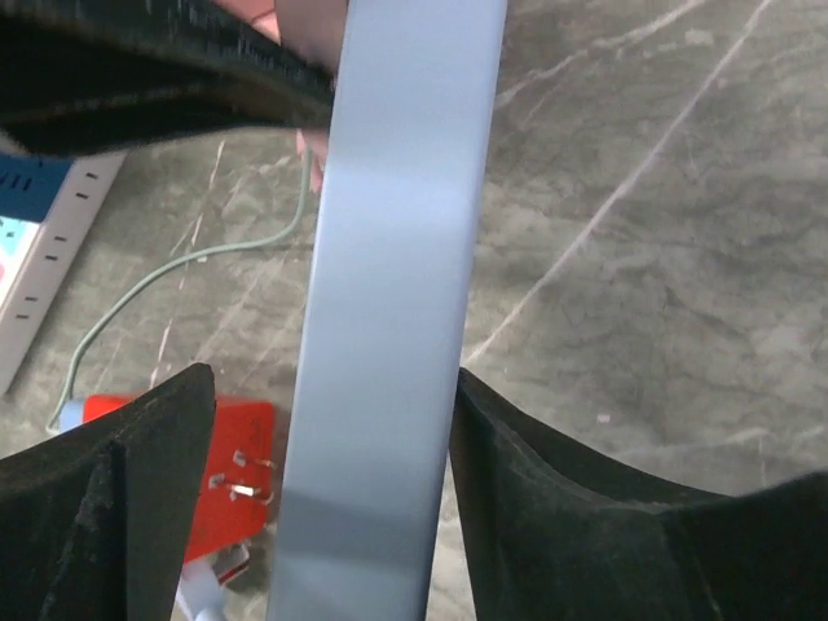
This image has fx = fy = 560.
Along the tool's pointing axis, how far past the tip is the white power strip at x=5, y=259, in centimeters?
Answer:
Roughly 14.6 cm.
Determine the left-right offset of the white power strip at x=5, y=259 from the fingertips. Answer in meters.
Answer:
0.193 m left, more or less.
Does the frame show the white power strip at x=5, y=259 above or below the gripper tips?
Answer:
In the frame, the white power strip at x=5, y=259 is above the gripper tips.
